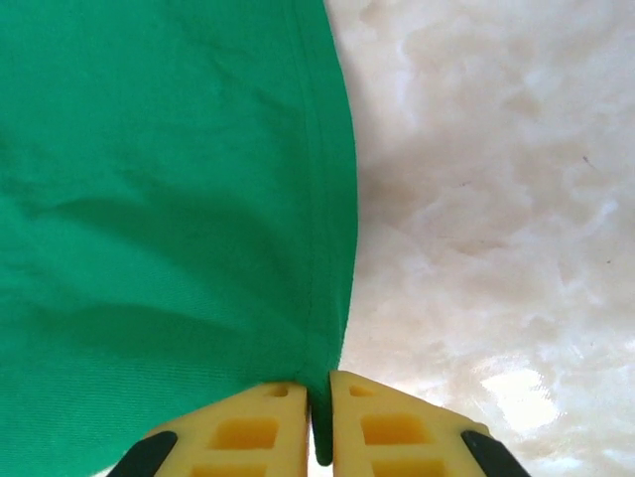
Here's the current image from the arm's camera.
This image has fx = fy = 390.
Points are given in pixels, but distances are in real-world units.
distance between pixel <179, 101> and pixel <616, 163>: 7.7 in
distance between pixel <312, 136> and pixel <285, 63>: 1.5 in
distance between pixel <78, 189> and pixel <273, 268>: 4.4 in
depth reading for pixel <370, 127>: 6.9 in
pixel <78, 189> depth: 7.8 in
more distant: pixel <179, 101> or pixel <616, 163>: pixel <179, 101>
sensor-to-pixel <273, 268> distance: 7.1 in
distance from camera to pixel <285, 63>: 7.1 in
